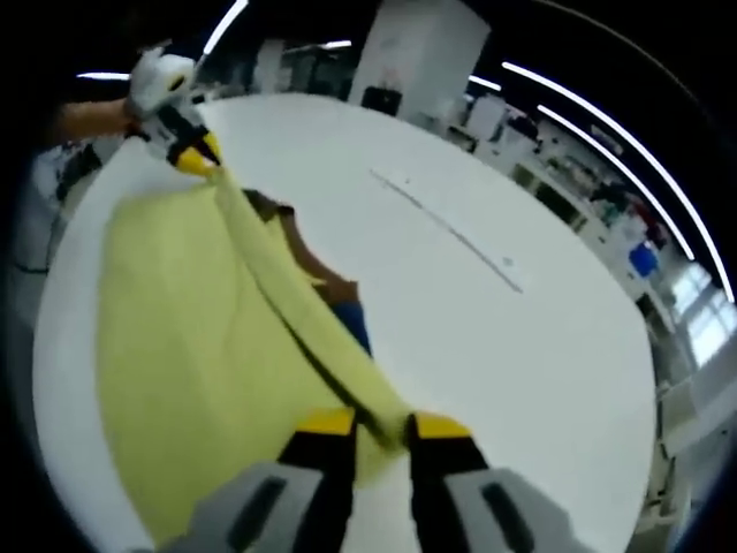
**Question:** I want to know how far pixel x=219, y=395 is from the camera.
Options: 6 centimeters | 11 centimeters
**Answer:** 11 centimeters

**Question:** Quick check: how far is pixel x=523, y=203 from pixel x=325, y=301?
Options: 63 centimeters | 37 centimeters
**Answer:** 63 centimeters

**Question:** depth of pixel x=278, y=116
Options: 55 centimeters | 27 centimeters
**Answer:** 55 centimeters

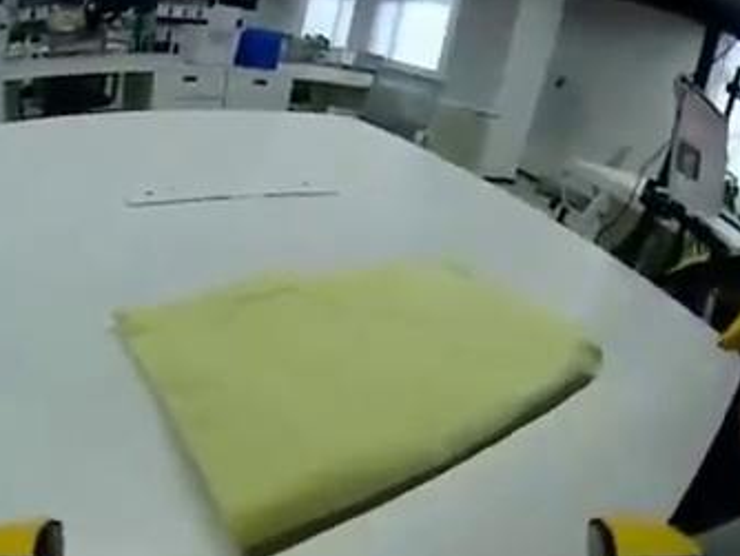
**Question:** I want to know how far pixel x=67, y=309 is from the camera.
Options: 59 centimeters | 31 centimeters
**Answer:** 31 centimeters

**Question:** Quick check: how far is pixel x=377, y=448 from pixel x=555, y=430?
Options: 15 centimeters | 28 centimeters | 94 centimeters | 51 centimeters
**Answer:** 15 centimeters

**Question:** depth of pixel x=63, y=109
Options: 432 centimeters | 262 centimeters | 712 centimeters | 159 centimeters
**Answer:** 262 centimeters

